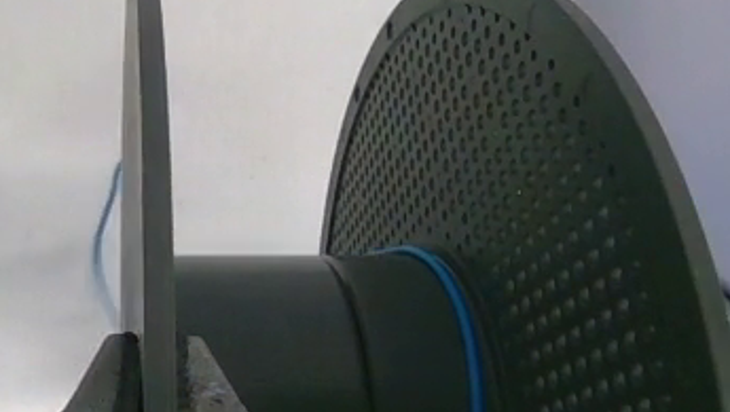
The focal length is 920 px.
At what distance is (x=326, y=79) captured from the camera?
0.62m

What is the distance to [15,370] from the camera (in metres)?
0.43

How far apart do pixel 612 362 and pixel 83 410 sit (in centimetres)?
8.7

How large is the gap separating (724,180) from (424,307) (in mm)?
743

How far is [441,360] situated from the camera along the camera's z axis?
0.20 meters

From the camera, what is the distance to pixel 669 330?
140 mm

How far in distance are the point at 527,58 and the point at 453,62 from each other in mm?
24

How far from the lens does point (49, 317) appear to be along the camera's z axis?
44.8 cm

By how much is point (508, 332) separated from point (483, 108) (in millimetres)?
43

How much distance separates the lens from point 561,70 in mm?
164

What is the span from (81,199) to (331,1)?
24.4 centimetres

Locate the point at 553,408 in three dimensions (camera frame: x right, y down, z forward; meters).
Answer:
(0.031, 0.035, 0.167)

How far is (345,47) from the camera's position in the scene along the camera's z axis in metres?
0.64

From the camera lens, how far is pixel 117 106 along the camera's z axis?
0.49 meters

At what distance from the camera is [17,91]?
1.437 feet

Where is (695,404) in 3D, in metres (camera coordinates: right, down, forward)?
(0.044, 0.028, 0.136)

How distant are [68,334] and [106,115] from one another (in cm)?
12.0

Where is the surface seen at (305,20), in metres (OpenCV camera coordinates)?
(-0.041, -0.121, 0.608)
